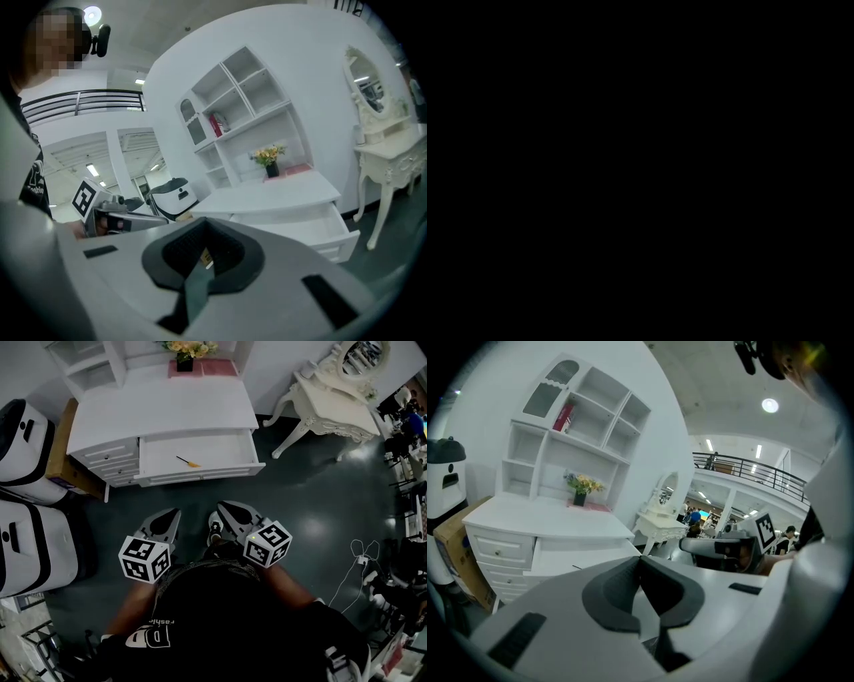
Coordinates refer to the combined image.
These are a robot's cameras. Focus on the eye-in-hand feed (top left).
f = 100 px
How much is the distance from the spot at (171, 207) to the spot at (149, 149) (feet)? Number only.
10.2
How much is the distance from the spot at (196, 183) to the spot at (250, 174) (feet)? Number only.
2.8
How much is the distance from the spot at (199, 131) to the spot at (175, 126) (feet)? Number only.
2.5
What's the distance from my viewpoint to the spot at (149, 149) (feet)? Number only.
11.1
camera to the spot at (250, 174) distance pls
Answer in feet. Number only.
3.4
